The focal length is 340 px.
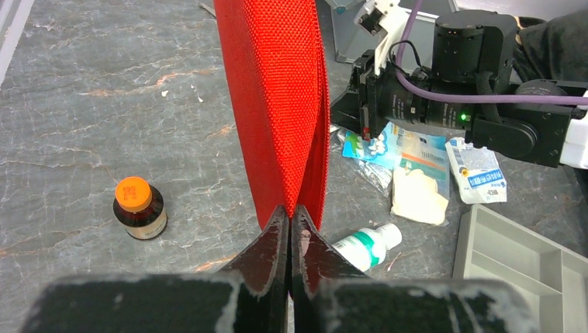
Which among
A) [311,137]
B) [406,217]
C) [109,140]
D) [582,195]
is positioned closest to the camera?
[311,137]

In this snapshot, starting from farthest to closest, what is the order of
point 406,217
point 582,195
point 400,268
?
point 582,195, point 406,217, point 400,268

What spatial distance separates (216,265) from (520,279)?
1.341ft

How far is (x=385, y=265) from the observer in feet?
1.407

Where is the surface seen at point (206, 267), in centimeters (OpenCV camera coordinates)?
(-9.8, 11.3, 37.3)

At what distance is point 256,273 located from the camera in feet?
0.252

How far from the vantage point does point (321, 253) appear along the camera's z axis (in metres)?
0.090

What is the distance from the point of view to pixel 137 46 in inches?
18.64

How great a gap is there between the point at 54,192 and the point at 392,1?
1.382ft

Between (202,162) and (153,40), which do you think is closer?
(202,162)

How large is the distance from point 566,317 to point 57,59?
779 mm

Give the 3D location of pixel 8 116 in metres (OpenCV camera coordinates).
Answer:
(-0.333, -0.059, 0.389)

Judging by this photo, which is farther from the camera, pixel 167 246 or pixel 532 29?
pixel 532 29

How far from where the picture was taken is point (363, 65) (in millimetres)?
386

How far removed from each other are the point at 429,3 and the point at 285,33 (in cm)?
54.0

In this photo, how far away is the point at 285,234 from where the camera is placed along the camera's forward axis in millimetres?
108

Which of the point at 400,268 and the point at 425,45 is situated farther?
the point at 425,45

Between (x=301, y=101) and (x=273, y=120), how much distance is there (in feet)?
0.047

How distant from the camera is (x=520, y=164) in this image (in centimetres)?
57.1

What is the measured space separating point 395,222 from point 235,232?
0.218 m

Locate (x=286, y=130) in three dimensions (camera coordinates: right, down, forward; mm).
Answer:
(-3, -14, 134)

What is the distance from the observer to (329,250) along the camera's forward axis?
9.4 centimetres

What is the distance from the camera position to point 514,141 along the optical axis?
12.39 inches
